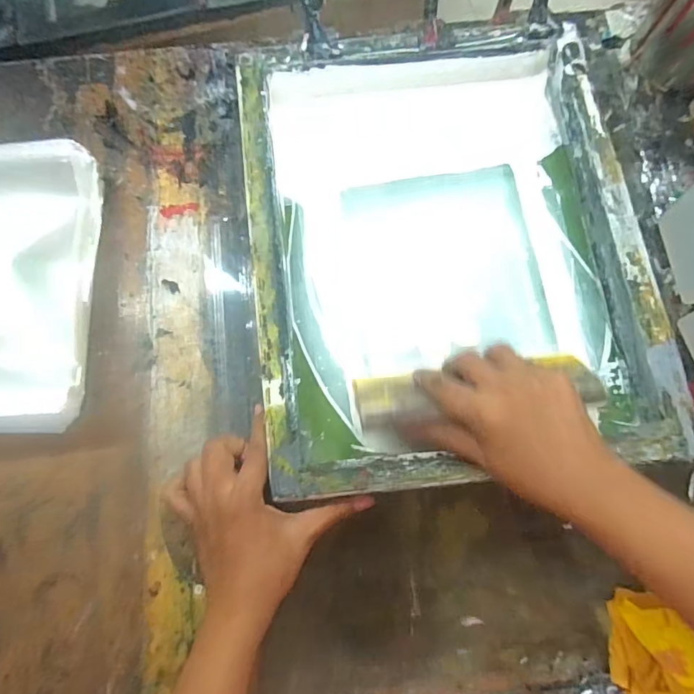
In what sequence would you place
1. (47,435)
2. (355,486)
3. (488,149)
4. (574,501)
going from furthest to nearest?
(488,149)
(47,435)
(355,486)
(574,501)

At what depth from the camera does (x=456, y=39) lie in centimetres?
50.5

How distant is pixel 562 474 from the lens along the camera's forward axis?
319mm

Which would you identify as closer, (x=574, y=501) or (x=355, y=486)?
(x=574, y=501)

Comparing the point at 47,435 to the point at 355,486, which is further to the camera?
the point at 47,435

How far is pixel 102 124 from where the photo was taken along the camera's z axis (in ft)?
1.757

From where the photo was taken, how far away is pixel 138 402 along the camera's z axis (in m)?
0.440

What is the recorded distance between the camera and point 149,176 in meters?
0.516

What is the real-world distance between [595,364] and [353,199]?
0.941ft

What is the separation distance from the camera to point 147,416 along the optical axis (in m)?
0.436

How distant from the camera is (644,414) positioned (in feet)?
1.356

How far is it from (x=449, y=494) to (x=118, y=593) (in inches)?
13.86

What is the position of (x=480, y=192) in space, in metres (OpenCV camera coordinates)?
(0.137, -0.157, 0.494)

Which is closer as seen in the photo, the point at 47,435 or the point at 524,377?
the point at 524,377

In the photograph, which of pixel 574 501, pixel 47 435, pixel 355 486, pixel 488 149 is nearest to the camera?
pixel 574 501

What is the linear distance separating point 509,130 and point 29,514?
595 millimetres

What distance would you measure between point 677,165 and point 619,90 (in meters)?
0.105

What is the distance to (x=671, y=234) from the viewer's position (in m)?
0.463

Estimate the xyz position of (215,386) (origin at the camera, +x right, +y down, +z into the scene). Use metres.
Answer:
(-0.124, 0.038, 0.446)

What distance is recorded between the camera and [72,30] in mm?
1002

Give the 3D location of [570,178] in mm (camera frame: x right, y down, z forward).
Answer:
(231, -173, 498)

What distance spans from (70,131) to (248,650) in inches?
21.62

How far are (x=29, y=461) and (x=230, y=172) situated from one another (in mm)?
343
